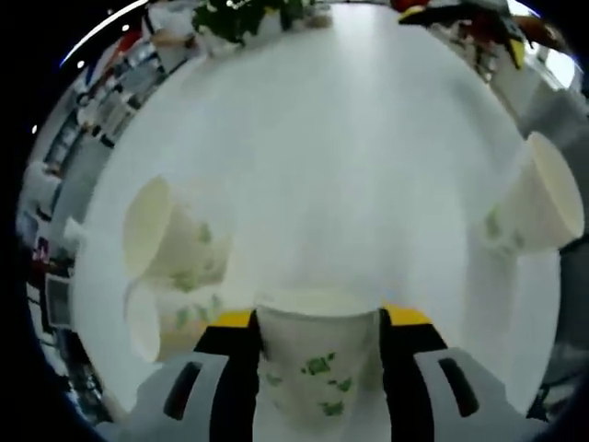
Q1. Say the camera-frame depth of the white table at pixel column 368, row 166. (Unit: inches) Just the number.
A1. 7.0

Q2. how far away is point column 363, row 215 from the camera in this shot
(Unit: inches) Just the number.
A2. 6.4

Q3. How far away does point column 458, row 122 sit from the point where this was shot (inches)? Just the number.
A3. 7.2

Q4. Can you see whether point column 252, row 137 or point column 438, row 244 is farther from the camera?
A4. point column 252, row 137

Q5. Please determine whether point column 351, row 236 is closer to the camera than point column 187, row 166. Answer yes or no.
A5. yes

